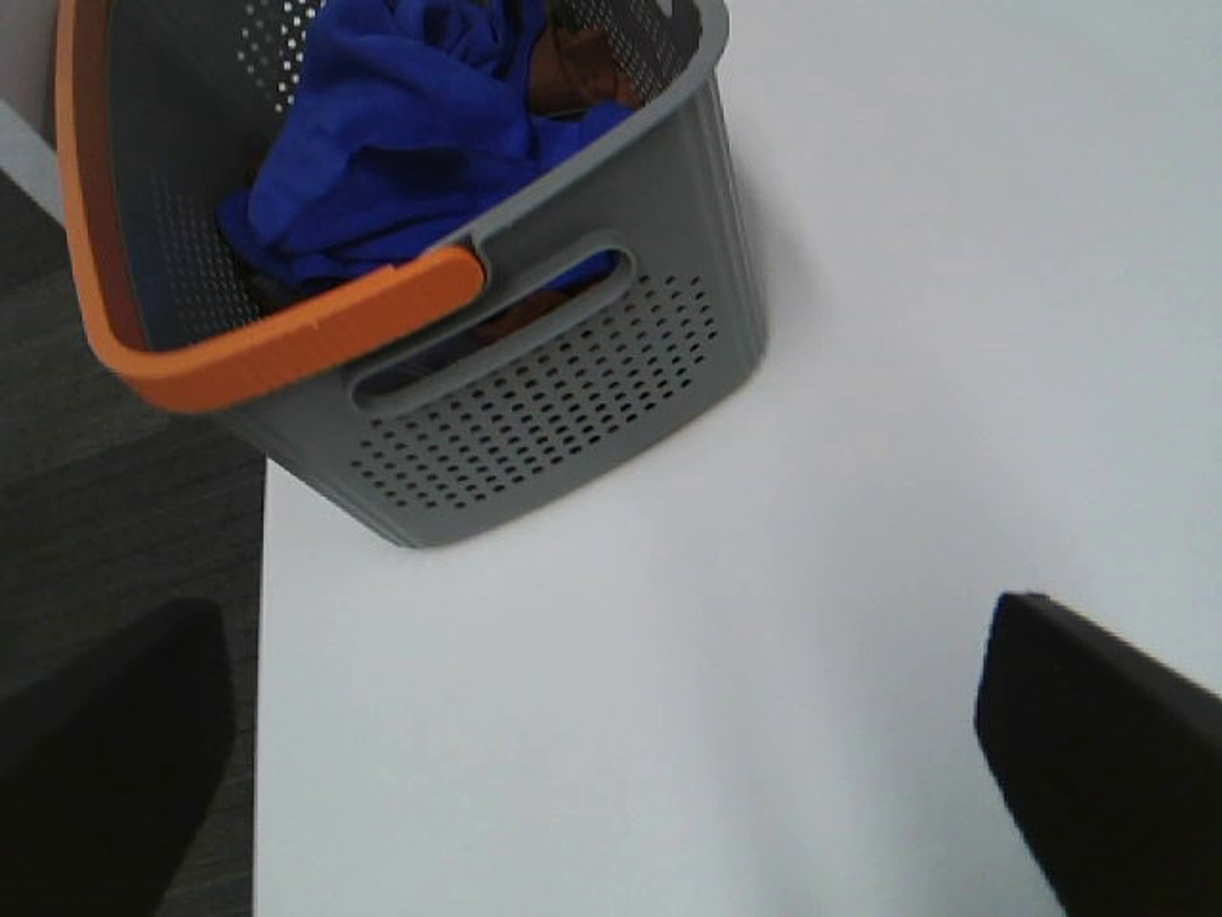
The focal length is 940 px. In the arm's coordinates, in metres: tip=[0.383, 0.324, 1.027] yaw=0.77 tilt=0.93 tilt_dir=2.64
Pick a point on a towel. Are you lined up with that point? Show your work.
Towel: pixel (403, 134)
Going straight down, the gripper lands at: (864, 858)
Error right in the image ≈ -0.190 m
Error up in the image ≈ 0.350 m
Image right, in the arm's axes = (cos(yaw), sin(yaw)) = (cos(0.77), sin(0.77)) = (0.718, 0.696)
Image up, in the arm's axes = (-sin(yaw), cos(yaw)) = (-0.696, 0.718)
Move = error right × image right + error up × image up = -0.190 × (0.718, 0.696) + 0.350 × (-0.696, 0.718) = (-0.380, 0.119) m
Target = tip + move = (0.383, 0.324) + (-0.380, 0.119) = (0.003, 0.443) m
Length of the move = √((-0.380)² + 0.119²) = 0.398 m
Lined up (within 0.02 m)? 0.398 ≥ 0.02, so no
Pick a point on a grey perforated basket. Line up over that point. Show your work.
Grey perforated basket: pixel (575, 402)
Going straight down, the gripper lands at: (864, 858)
Error right in the image ≈ -0.095 m
Error up in the image ≈ 0.179 m
Image right, in the arm's axes = (cos(yaw), sin(yaw)) = (cos(0.77), sin(0.77)) = (0.718, 0.696)
Image up, in the arm's axes = (-sin(yaw), cos(yaw)) = (-0.696, 0.718)
Move = error right × image right + error up × image up = -0.095 × (0.718, 0.696) + 0.179 × (-0.696, 0.718) = (-0.193, 0.062) m
Target = tip + move = (0.383, 0.324) + (-0.193, 0.062) = (0.190, 0.386) m
Length of the move = √((-0.193)² + 0.062²) = 0.203 m
Lined up before moving (within 0.02 m)? 0.203 ≥ 0.02, so no
